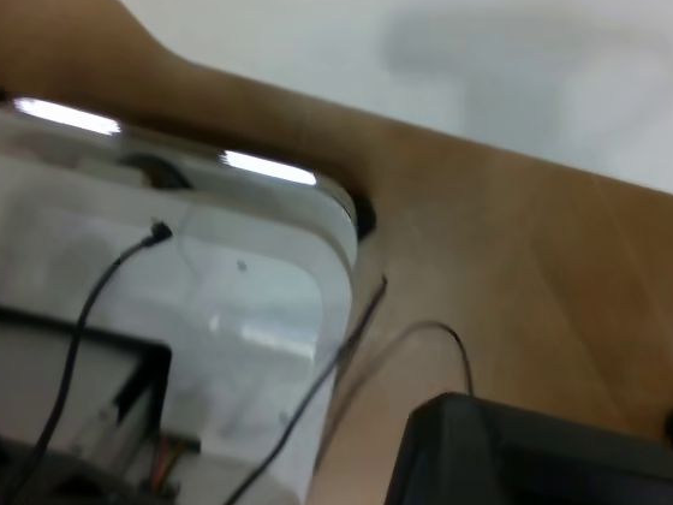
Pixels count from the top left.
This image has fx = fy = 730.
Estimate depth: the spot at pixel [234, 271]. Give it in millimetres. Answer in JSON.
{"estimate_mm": 433}
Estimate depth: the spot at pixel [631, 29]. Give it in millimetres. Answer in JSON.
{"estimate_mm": 372}
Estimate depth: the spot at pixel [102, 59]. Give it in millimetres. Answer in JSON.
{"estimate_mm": 658}
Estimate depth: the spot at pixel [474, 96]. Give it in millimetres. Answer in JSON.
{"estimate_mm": 389}
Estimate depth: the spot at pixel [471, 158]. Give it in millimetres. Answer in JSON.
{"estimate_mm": 697}
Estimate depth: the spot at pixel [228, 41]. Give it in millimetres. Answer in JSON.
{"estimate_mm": 387}
